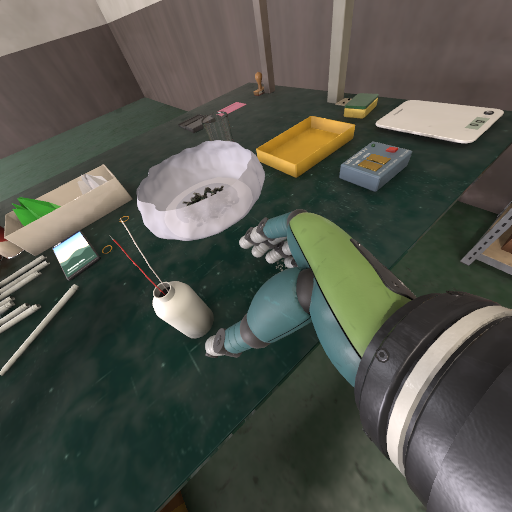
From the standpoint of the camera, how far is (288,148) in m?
0.60

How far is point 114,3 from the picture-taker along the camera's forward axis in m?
3.21

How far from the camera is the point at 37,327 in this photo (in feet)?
1.23

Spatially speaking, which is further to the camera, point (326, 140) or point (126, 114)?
point (126, 114)

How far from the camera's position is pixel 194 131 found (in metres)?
0.81

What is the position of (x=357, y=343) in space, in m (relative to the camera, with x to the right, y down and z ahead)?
(0.034, 0.029, 0.069)

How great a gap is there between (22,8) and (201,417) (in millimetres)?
6235

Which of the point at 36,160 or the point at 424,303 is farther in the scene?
the point at 36,160

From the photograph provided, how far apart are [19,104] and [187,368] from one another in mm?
6127

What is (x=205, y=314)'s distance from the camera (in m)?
0.30

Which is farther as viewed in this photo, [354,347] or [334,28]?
[334,28]

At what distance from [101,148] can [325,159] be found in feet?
12.99

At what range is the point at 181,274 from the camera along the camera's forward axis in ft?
1.30

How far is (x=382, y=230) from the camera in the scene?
1.206 ft

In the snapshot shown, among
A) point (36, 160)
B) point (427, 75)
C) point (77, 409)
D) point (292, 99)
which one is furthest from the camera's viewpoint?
point (36, 160)

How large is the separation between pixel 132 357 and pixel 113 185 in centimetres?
45.6

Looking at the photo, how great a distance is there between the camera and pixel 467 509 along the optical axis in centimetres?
3.7

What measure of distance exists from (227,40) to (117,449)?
281.0 centimetres

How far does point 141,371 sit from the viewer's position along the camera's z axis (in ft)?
0.99

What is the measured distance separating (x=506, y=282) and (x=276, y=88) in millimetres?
1389

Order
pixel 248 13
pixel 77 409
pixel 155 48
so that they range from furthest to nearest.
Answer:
1. pixel 155 48
2. pixel 248 13
3. pixel 77 409

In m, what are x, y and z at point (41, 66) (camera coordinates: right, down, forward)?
(-3.779, -3.339, 3.686)

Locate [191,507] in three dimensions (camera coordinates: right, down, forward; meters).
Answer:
(-0.225, 0.879, 0.731)
